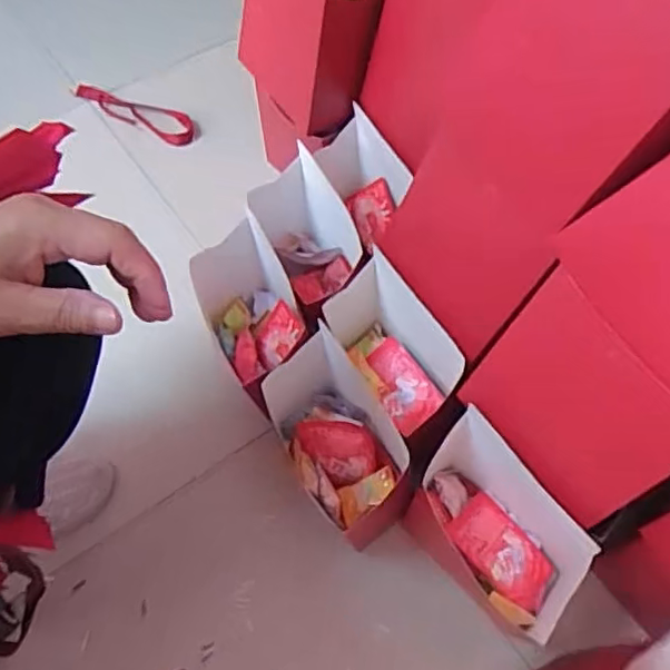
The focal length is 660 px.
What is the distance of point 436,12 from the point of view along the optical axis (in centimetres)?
56.6

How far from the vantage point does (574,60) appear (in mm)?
465

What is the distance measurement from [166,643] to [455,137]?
0.554 metres

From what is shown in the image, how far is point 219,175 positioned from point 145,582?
2.084 ft

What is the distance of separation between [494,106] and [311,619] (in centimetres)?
51.1

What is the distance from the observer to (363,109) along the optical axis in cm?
72.5

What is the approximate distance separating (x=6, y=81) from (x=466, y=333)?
120.2 centimetres

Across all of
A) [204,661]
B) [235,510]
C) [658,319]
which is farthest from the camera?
[235,510]

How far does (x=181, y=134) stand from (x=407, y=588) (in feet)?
2.275

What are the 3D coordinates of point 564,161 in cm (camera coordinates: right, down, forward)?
(18.2, -13.7, 52.1)

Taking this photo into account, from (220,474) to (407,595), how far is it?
23.4 cm

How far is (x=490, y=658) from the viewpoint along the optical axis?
2.055 feet

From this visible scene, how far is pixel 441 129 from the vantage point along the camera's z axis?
0.595m

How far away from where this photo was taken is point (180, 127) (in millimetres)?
973

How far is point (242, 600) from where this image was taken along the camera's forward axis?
0.666m

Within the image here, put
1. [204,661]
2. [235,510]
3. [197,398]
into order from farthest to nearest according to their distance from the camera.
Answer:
1. [197,398]
2. [235,510]
3. [204,661]

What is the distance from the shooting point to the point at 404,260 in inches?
26.58

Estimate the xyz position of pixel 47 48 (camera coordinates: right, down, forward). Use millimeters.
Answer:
(-596, -594, 1361)

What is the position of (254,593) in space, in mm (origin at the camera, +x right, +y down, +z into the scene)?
(-82, 264, 669)

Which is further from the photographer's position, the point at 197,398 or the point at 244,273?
the point at 197,398

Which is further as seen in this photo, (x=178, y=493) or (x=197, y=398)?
(x=197, y=398)

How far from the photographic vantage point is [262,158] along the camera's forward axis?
3.506 feet

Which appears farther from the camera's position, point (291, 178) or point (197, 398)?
point (197, 398)
